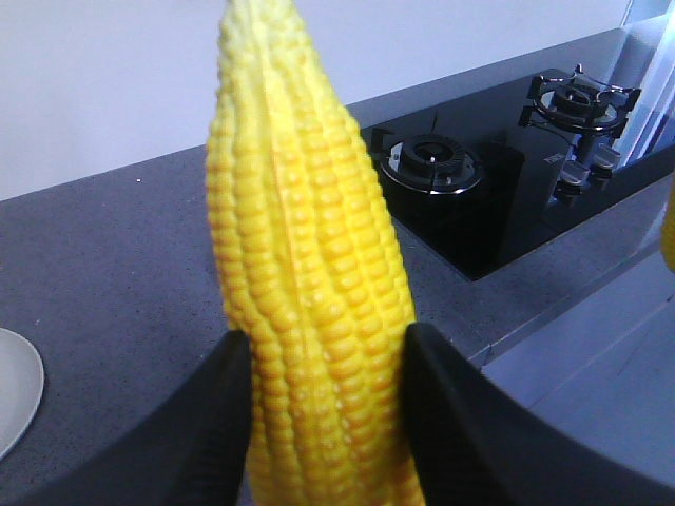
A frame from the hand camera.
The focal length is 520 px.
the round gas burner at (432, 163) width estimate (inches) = 6.1
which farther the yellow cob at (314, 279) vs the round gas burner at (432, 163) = round gas burner
